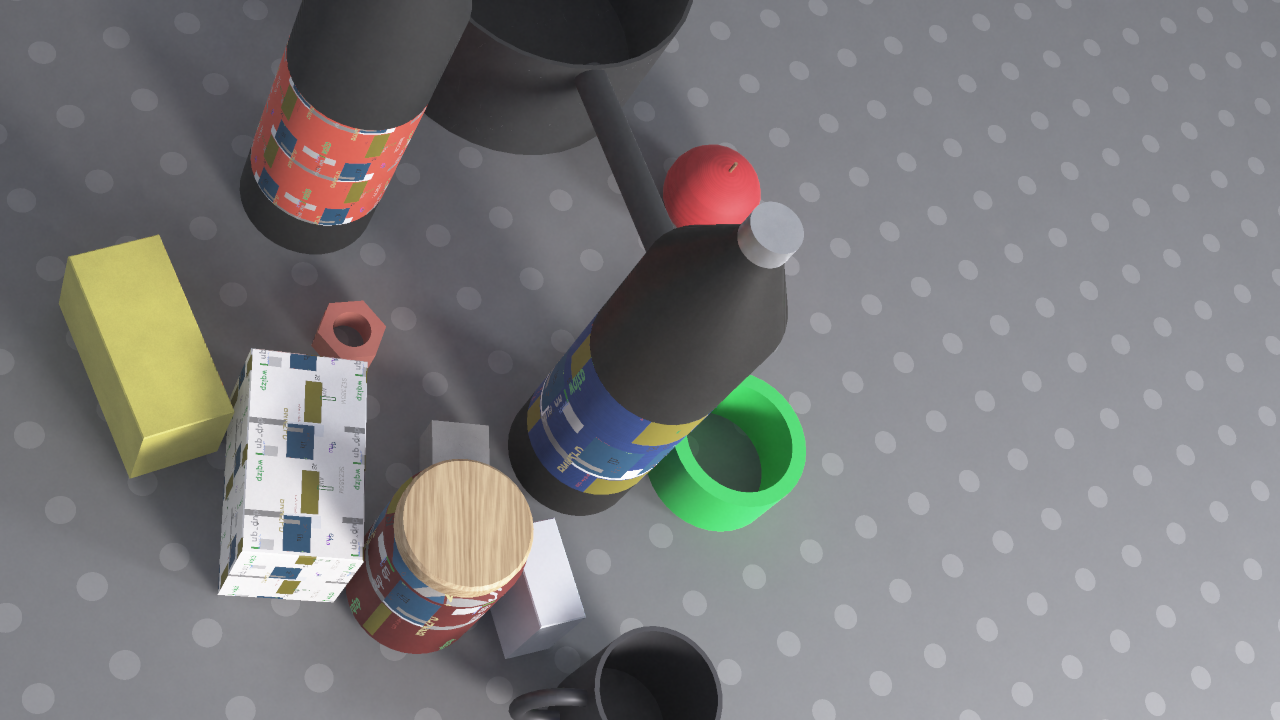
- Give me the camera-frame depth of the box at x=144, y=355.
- That's 99 centimeters.
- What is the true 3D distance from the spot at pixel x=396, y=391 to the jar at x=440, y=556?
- My estimate is 19 centimeters.
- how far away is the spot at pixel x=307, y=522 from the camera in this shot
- 97 centimeters from the camera.
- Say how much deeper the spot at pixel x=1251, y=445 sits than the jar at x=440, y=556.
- Roughly 42 centimeters.
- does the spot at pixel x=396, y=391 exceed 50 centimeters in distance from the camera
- Yes.
